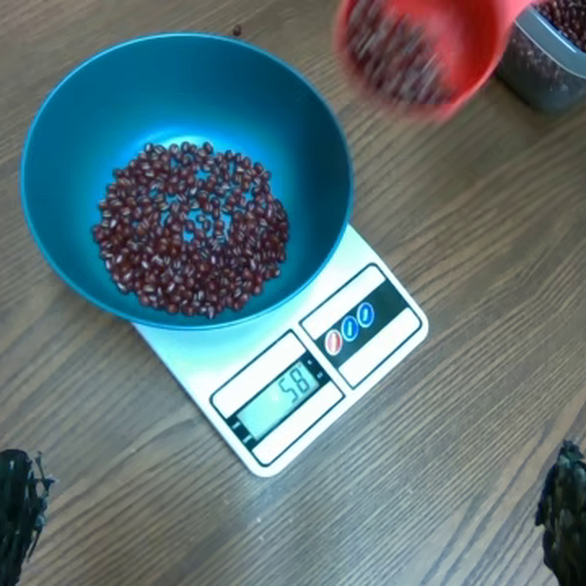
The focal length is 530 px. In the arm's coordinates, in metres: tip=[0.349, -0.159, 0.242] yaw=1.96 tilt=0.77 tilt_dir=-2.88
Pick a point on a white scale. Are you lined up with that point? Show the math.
White scale: at (274, 373)
Spot straight below the gripper: (243, 468)
Offset right in the image ≈ 0.016 m
Offset up in the image ≈ 0.056 m
Image right, in the arm's axes = (cos(yaw), sin(yaw)) = (cos(1.96), sin(1.96)) = (-0.379, 0.925)
Image up, in the arm's axes = (-sin(yaw), cos(yaw)) = (-0.925, -0.379)
Move = offset right · image right + offset up · image up = 0.016 · (-0.379, 0.925) + 0.056 · (-0.925, -0.379) = (-0.058, -0.006) m
Target = tip + move = (0.349, -0.159) + (-0.058, -0.006) = (0.291, -0.165) m
Length of the move = √((-0.058)² + (-0.006)²) = 0.058 m
Lined up (within 0.02 m)? 0.058 ≥ 0.02, so no
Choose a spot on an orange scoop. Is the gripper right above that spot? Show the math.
Orange scoop: at (463, 26)
Spot straight below the gripper: (243, 468)
Offset right in the image ≈ 0.070 m
Offset up in the image ≈ 0.163 m
Image right, in the arm's axes = (cos(yaw), sin(yaw)) = (cos(1.96), sin(1.96)) = (-0.379, 0.925)
Image up, in the arm's axes = (-sin(yaw), cos(yaw)) = (-0.925, -0.379)
Move = offset right · image right + offset up · image up = 0.070 · (-0.379, 0.925) + 0.163 · (-0.925, -0.379) = (-0.177, 0.003) m
Target = tip + move = (0.349, -0.159) + (-0.177, 0.003) = (0.172, -0.156) m
Length of the move = √((-0.177)² + 0.003²) = 0.177 m
Lined up (within 0.02 m)? 0.177 ≥ 0.02, so no
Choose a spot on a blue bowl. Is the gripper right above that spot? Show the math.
Blue bowl: at (181, 87)
Spot straight below the gripper: (243, 468)
Offset right in the image ≈ -0.049 m
Offset up in the image ≈ 0.216 m
Image right, in the arm's axes = (cos(yaw), sin(yaw)) = (cos(1.96), sin(1.96)) = (-0.379, 0.925)
Image up, in the arm's axes = (-sin(yaw), cos(yaw)) = (-0.925, -0.379)
Move = offset right · image right + offset up · image up = -0.049 · (-0.379, 0.925) + 0.216 · (-0.925, -0.379) = (-0.181, -0.127) m
Target = tip + move = (0.349, -0.159) + (-0.181, -0.127) = (0.168, -0.286) m
Length of the move = √((-0.181)² + (-0.127)²) = 0.221 m
Lined up (within 0.02 m)? 0.221 ≥ 0.02, so no
